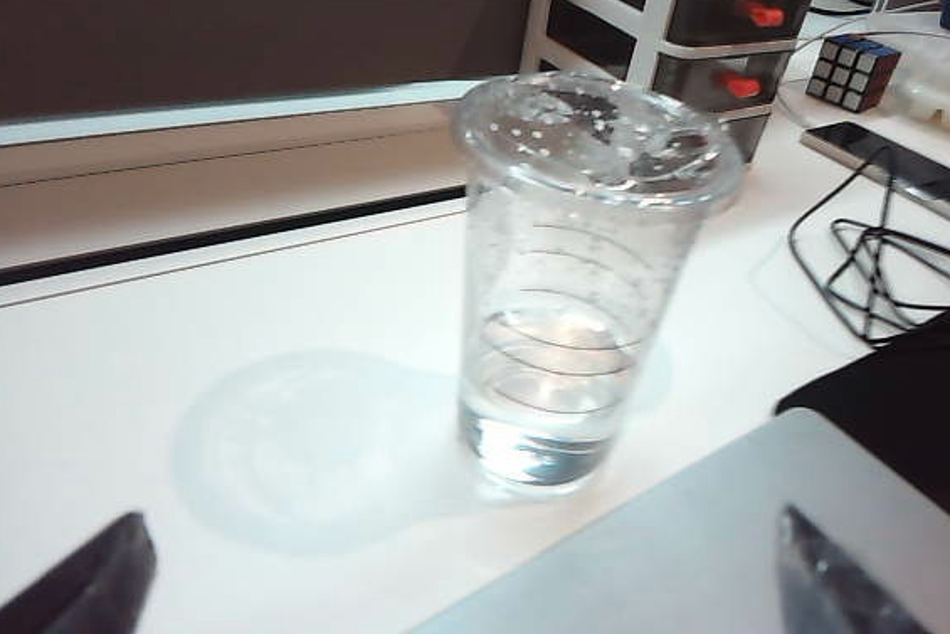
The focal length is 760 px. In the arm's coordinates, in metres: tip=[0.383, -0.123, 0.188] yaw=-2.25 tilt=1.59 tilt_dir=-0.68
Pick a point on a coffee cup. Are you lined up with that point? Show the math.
Coffee cup: at (584, 280)
Spot straight below the gripper: below the image
Gap right in the image ≈ 0.029 m
Gap up in the image ≈ 0.134 m
Image right, in the arm's axes = (cos(yaw), sin(yaw)) = (cos(-2.25), sin(-2.25)) = (-0.628, -0.778)
Image up, in the arm's axes = (-sin(yaw), cos(yaw)) = (0.778, -0.628)
Move = gap right × image right + gap up × image up = 0.029 × (-0.628, -0.778) + 0.134 × (0.778, -0.628) = (0.086, -0.107) m
Target = tip + move = (0.383, -0.123) + (0.086, -0.107) = (0.469, -0.230) m
Distance to move = √(0.086² + (-0.107)²) = 0.137 m
Lined up (within 0.02 m)? 0.137 ≥ 0.02, so no
